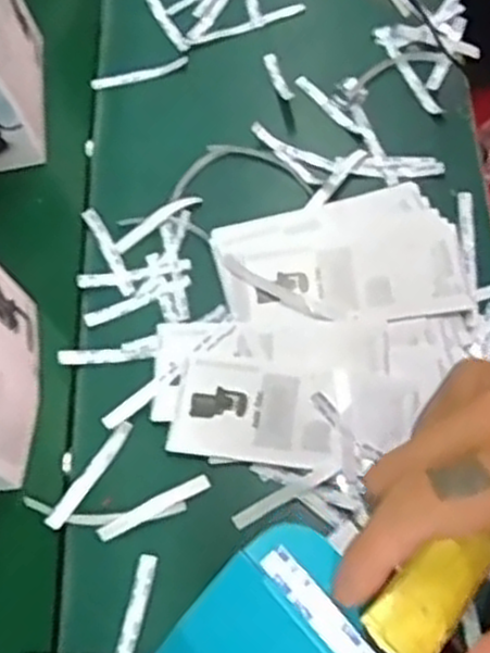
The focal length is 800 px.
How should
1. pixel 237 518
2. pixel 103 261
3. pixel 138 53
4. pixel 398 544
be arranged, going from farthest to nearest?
pixel 138 53 → pixel 103 261 → pixel 237 518 → pixel 398 544

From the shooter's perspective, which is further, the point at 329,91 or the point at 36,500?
the point at 329,91

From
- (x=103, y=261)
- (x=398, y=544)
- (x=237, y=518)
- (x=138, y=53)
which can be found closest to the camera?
(x=398, y=544)

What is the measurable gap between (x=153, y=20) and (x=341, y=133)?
0.227 metres

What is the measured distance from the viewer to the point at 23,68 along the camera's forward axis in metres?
0.709

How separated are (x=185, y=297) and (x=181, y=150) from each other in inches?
6.94

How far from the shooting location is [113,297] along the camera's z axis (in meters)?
0.670

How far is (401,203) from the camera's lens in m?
0.671

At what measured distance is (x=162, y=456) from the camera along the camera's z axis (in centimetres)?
61.8

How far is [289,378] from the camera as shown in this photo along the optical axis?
619 millimetres

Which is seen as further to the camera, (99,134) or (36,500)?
(99,134)

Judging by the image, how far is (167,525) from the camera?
1.985 ft

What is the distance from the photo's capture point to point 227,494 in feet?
1.989

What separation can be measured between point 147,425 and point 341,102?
0.336 meters

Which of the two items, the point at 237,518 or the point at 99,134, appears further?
the point at 99,134

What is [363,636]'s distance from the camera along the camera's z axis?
10.64 inches

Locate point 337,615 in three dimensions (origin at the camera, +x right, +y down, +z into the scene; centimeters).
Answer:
(3.1, 9.4, 27.4)

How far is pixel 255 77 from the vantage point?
0.750 m

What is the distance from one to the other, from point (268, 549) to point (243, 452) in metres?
0.325

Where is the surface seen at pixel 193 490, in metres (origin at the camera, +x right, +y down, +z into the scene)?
(-0.036, 0.118, 0.610)

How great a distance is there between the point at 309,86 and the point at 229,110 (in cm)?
8.2

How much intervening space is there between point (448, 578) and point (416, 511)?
42mm

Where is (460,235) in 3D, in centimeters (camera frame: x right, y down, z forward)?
(18.1, -7.7, 65.7)
